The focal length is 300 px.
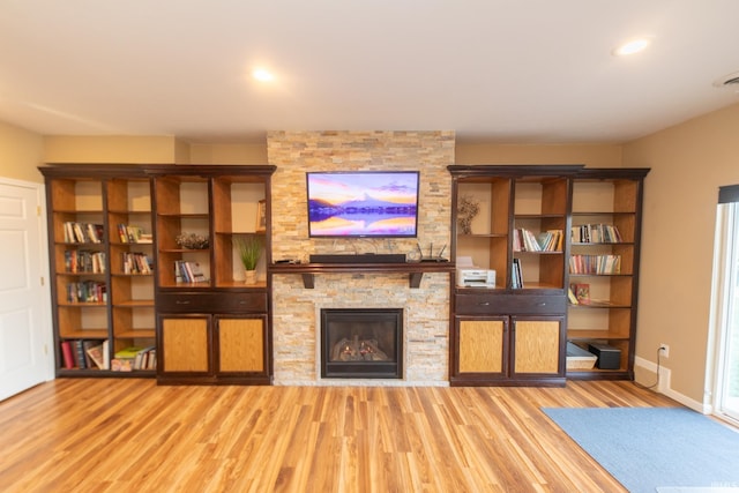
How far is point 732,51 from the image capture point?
1733 mm

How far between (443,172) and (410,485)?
103 inches

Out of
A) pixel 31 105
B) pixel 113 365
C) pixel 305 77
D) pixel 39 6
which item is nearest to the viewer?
pixel 39 6

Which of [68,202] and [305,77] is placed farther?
[68,202]

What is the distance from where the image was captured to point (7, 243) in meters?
2.91

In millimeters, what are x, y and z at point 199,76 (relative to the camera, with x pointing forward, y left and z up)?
(2047, 1151, 1147)

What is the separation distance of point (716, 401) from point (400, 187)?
334 cm

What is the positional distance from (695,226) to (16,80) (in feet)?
18.1

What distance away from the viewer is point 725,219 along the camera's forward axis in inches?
100

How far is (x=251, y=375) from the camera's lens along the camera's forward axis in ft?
10.2

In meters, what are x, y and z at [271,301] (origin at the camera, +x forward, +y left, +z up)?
(3.15, 1.01, -0.58)

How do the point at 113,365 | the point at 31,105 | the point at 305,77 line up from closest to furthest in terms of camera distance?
1. the point at 305,77
2. the point at 31,105
3. the point at 113,365

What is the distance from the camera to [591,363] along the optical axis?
3.33m

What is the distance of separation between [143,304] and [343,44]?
3.33 meters

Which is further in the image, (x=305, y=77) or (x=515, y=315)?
(x=515, y=315)

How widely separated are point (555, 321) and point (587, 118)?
1.98 m

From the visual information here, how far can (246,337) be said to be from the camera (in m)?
3.13

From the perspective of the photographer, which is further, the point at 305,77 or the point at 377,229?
the point at 377,229

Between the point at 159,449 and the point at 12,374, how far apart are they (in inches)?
81.8

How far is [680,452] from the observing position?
218 centimetres

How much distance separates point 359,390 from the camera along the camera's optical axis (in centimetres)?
304

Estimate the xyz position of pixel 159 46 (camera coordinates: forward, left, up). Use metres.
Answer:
(1.71, 1.19, 1.13)

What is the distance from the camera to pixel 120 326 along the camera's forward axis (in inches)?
133
